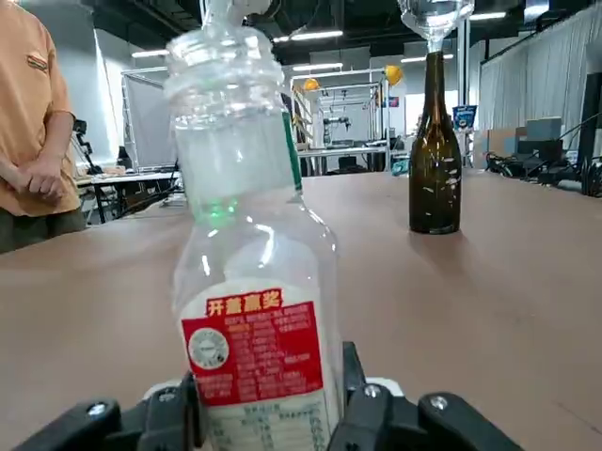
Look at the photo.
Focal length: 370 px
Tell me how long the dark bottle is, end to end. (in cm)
29.2
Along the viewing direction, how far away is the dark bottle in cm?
59.4
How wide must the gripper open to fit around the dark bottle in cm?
6.9
